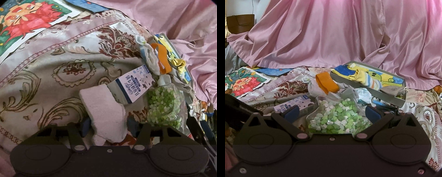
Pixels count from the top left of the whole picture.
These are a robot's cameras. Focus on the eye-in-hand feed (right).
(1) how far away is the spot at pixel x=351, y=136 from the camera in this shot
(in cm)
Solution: 6 cm
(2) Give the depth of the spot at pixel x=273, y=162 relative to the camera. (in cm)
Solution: 3 cm
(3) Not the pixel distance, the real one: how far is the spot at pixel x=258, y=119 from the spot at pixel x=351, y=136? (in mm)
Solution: 77 mm
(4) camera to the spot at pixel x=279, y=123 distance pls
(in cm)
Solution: 7 cm
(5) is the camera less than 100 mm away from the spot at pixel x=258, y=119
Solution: yes
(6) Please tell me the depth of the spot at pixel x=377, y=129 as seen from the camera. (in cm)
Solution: 6 cm
